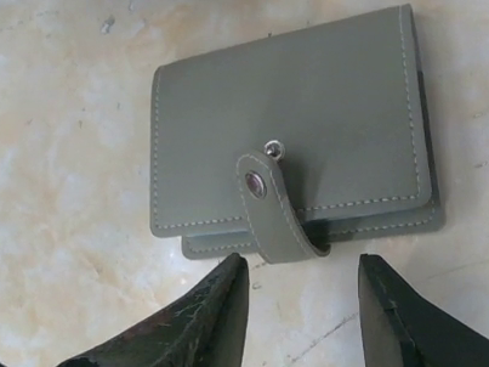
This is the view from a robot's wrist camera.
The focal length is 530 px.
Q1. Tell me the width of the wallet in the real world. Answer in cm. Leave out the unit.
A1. 10.5

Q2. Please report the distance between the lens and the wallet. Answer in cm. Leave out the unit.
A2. 18.3

